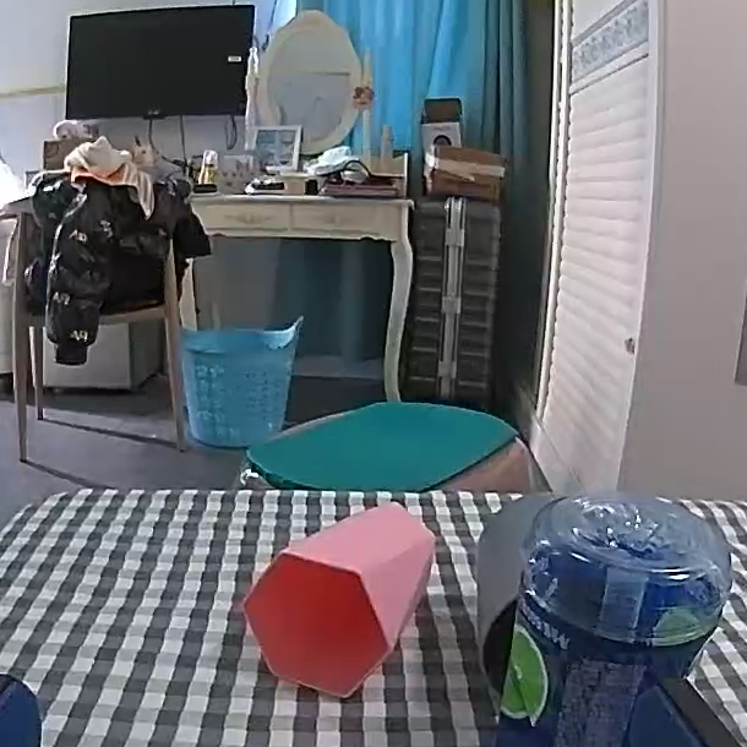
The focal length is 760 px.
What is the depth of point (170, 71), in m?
2.515
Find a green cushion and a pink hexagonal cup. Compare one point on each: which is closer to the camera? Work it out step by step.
Green cushion: pixel (385, 445), depth ~ 77.3 cm
Pink hexagonal cup: pixel (331, 605), depth ~ 31.0 cm
Depths: 31.0 < 77.3
Closer: pink hexagonal cup
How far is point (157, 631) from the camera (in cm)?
35.8
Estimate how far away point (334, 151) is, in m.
2.404
